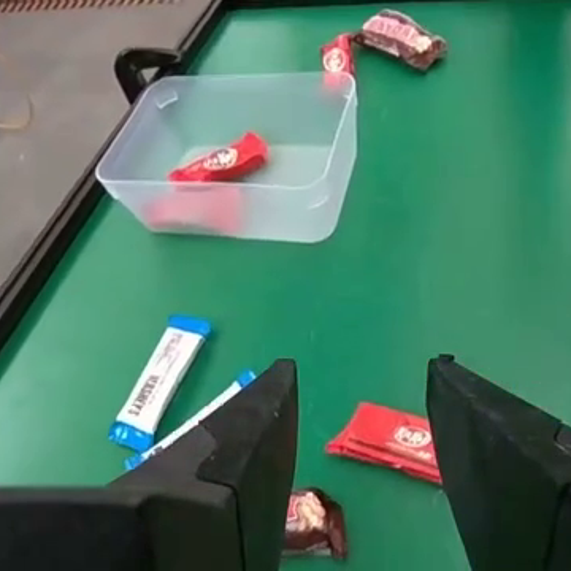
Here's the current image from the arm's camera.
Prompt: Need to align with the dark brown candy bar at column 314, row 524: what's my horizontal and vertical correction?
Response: left 0 in and down 6 in

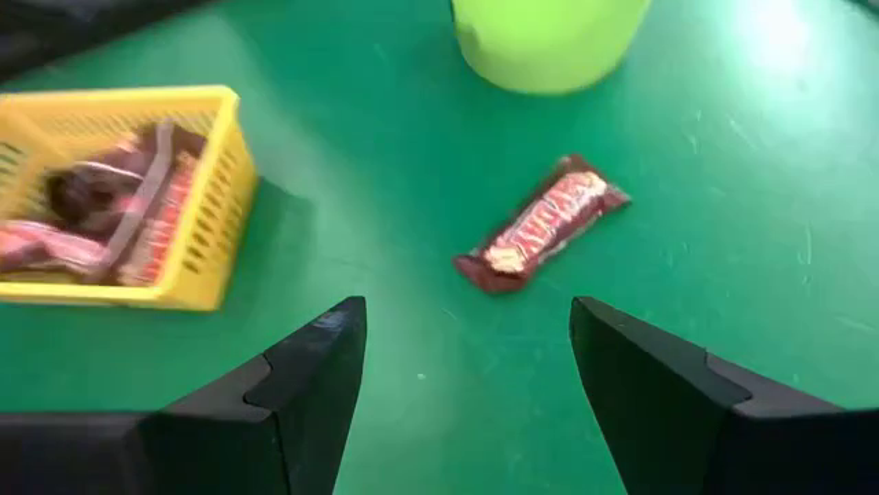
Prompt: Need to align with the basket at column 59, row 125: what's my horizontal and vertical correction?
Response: left 9 in and up 1 in

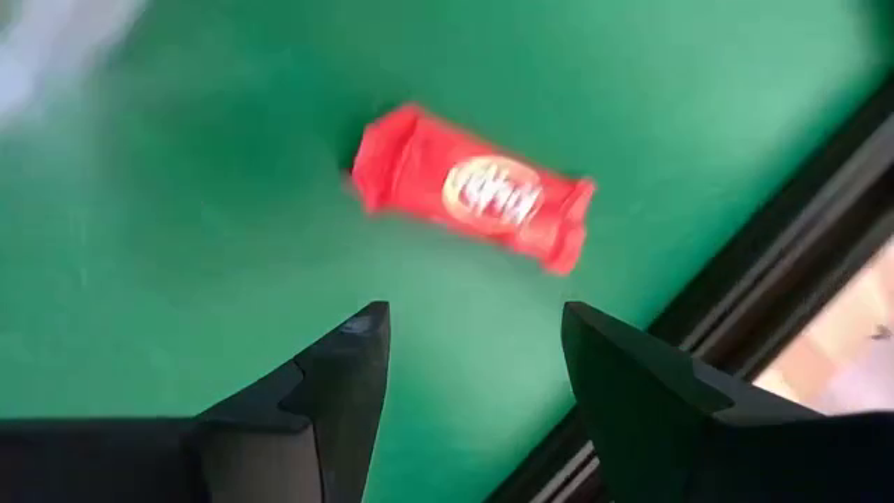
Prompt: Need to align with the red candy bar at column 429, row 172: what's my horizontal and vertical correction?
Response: left 1 in and up 1 in

